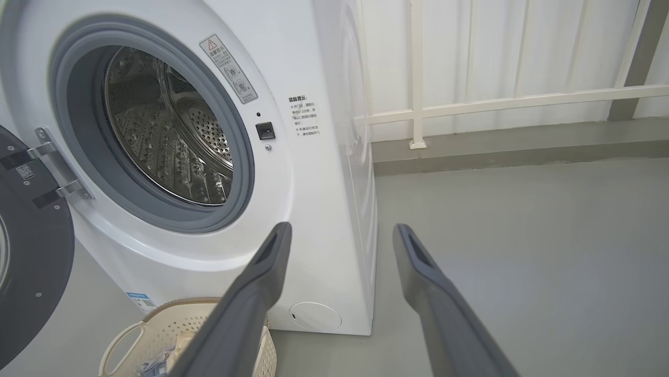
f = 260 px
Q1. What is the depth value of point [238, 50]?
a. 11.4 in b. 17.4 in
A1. a. 11.4 in

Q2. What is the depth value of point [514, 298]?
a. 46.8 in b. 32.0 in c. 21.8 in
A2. c. 21.8 in

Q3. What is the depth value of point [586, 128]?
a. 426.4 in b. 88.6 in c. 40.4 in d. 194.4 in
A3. c. 40.4 in

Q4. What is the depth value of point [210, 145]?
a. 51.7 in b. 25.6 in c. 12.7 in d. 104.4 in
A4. b. 25.6 in

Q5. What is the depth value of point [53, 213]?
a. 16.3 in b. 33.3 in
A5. a. 16.3 in

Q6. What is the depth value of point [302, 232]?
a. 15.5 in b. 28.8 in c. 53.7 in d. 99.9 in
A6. a. 15.5 in

